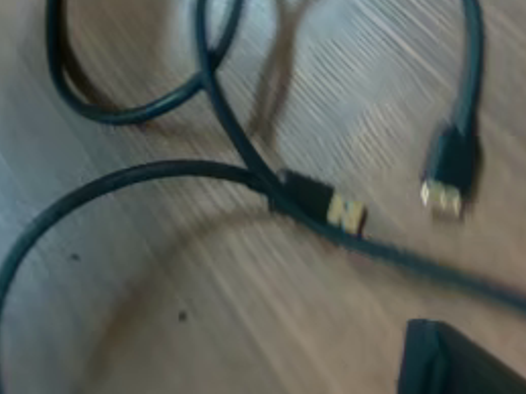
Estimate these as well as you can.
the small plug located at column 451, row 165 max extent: 0.029 m
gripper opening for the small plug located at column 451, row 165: 0.016 m
